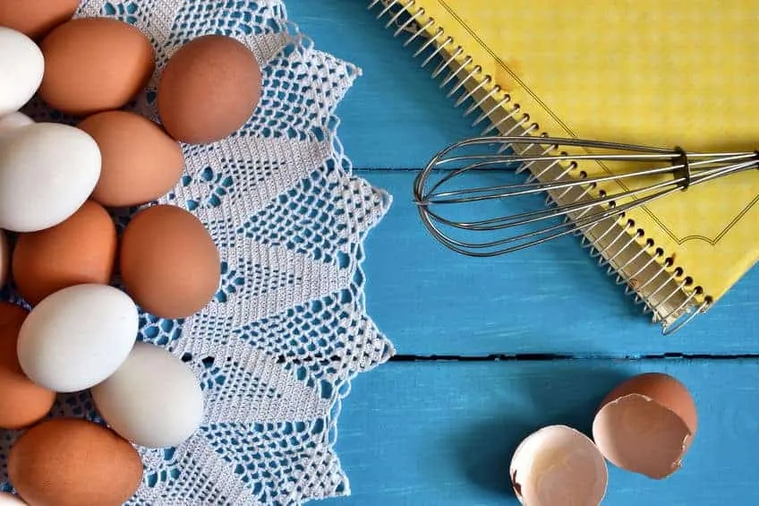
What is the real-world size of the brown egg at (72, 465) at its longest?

0.057 m

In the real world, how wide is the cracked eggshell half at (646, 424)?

0.045 m

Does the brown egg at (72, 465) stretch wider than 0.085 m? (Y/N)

N

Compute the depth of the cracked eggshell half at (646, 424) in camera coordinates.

0.585 m

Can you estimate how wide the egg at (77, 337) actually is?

0.042 m

